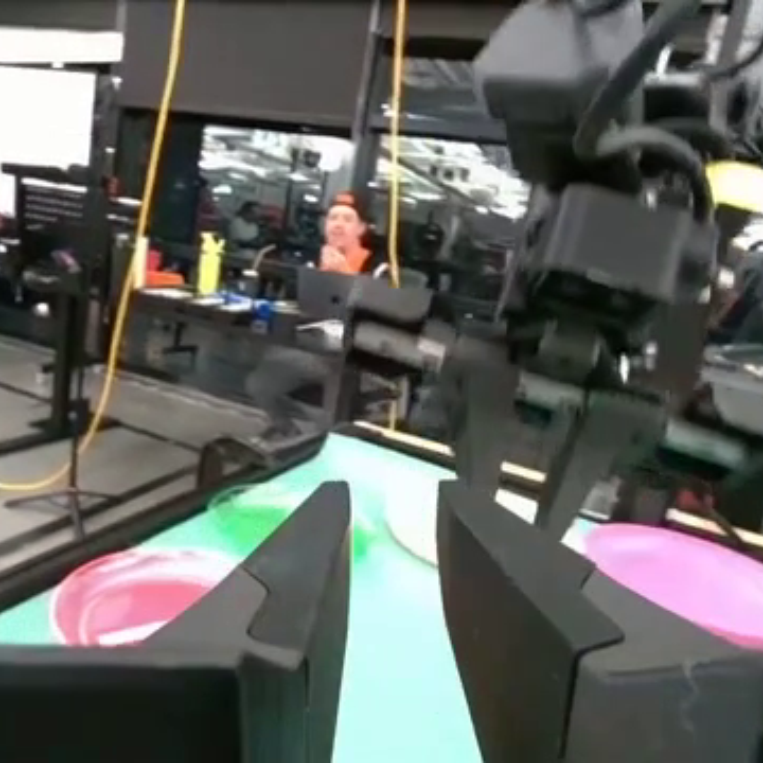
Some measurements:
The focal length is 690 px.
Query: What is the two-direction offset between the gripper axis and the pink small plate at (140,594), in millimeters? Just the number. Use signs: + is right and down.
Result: (-136, 233)
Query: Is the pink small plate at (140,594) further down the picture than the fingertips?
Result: yes
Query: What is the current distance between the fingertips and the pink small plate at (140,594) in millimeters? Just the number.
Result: 396
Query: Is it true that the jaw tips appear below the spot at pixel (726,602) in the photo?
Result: no
